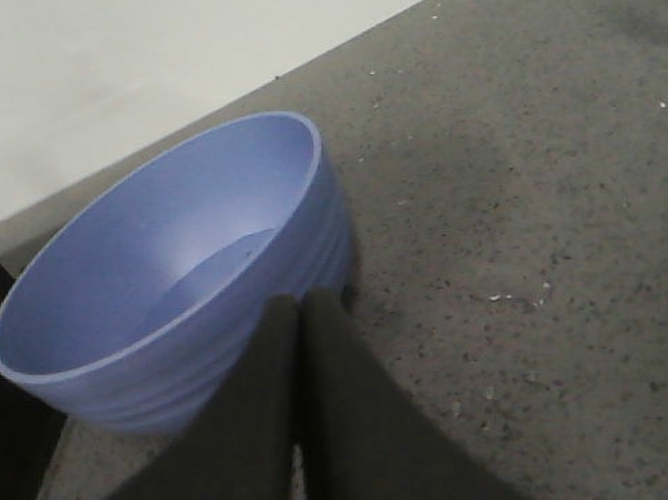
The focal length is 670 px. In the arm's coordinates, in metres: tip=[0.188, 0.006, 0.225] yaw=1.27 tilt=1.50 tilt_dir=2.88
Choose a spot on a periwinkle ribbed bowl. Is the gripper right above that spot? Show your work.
Periwinkle ribbed bowl: at (124, 324)
Going straight down, the gripper lands: below the picture
Offset right in the picture ≈ -0.142 m
Offset up in the picture ≈ 0.168 m
Picture right, in the arm's axes = (cos(yaw), sin(yaw)) = (cos(1.27), sin(1.27)) = (0.296, 0.955)
Picture up, in the arm's axes = (-sin(yaw), cos(yaw)) = (-0.955, 0.296)
Move = offset right · picture right + offset up · picture up = -0.142 · (0.296, 0.955) + 0.168 · (-0.955, 0.296) = (-0.202, -0.086) m
Goal = tip + move = (0.188, 0.006) + (-0.202, -0.086) = (-0.014, -0.080) m
Length of the move = √((-0.202)² + (-0.086)²) = 0.220 m
Lined up (within 0.02 m)? 0.220 ≥ 0.02, so no
